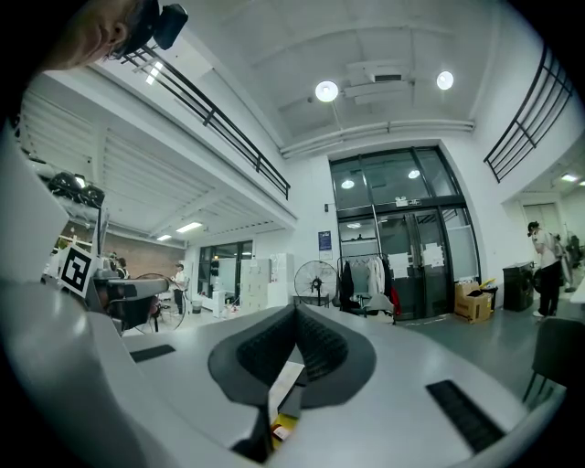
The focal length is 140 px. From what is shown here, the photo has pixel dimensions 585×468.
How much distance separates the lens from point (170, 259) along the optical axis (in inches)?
197.18

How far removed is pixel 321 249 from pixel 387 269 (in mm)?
1556

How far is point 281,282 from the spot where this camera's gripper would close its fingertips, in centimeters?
313.9

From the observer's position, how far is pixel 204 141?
1.33 metres

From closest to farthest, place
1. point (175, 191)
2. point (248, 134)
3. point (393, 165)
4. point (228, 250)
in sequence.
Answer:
point (175, 191) → point (248, 134) → point (393, 165) → point (228, 250)

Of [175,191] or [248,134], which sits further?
[248,134]

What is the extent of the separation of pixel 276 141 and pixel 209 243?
185.19 inches

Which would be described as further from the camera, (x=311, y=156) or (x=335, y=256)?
(x=311, y=156)

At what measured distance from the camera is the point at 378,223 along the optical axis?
129.31 inches

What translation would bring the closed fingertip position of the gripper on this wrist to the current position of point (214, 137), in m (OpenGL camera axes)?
(-1.065, 1.369, -1.329)

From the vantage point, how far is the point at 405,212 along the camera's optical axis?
3.05 metres

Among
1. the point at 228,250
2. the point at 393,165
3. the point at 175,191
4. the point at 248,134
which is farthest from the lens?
the point at 228,250

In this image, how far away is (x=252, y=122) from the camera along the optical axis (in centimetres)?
296.1

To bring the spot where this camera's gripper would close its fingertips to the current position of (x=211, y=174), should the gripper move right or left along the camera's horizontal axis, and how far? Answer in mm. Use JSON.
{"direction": "left", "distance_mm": 1084}

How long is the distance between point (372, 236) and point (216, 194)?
3.64 metres

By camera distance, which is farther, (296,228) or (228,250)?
(228,250)

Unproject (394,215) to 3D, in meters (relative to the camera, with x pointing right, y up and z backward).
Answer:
(2.580, 0.574, -3.146)

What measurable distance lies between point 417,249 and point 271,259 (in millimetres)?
3706

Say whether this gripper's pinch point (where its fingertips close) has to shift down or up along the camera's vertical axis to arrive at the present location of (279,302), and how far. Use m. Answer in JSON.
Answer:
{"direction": "down", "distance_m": 1.409}

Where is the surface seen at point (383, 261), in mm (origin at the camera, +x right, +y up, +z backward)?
(1824, -514, -2573)

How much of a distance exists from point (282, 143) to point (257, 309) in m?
4.97

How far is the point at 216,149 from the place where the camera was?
148.2 centimetres

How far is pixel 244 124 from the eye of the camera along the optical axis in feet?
8.70

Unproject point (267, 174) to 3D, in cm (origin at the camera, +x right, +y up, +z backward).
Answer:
(-70.1, 156.3, -321.1)

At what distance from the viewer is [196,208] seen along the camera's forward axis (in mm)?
2572

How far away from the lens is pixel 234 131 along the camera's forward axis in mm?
2197

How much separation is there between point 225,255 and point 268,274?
2.83 metres
